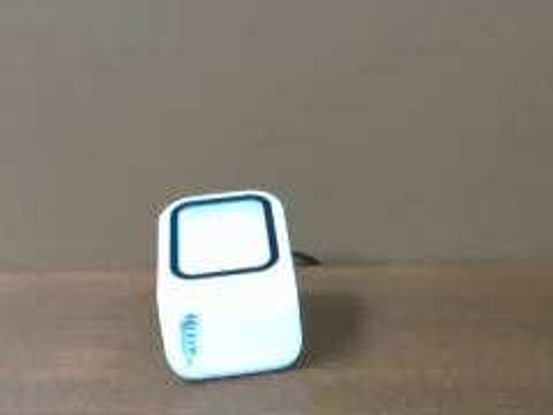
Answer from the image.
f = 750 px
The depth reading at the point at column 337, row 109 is 58.6 centimeters.
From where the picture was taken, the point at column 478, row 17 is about 53.9 centimeters away.
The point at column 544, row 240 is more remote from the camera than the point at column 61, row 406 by 11.3 centimeters.
